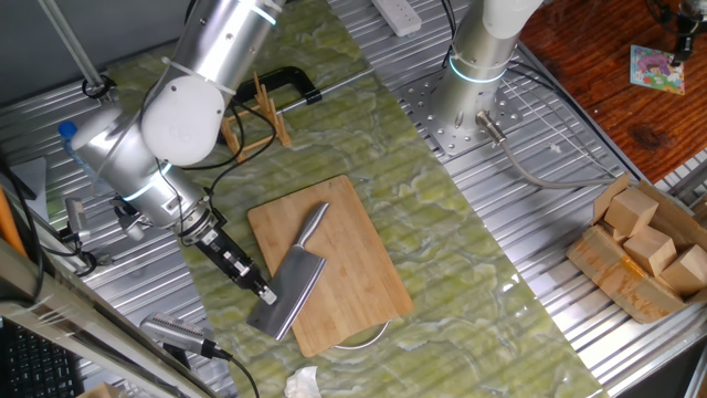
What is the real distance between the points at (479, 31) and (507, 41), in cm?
6.2
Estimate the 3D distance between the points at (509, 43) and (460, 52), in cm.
9.9
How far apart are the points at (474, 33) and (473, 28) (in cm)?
1.1
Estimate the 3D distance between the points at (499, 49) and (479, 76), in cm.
8.0
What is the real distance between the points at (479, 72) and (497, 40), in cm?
9.0
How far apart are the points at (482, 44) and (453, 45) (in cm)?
8.7
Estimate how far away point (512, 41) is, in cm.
99.6
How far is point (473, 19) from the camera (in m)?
0.967
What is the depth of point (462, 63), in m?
1.059
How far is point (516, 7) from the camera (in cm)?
90.3
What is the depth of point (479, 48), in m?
1.001
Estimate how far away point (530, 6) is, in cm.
91.2
